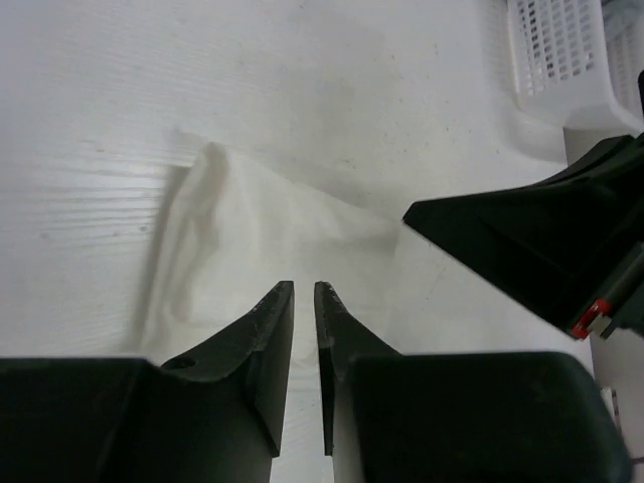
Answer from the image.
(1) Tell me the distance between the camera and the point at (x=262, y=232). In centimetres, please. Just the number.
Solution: 25.3
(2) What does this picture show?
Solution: A pale piece of what looks like folded fabric lies on a light surface, with dark gripper fingers at the bottom, another dark pointed part at the right and a white plastic basket-like object in the top right corner.
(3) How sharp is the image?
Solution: It is rather soft and blurry, especially towards the left.
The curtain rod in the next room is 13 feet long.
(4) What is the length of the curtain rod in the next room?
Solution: The curtain rod is 13 feet long.
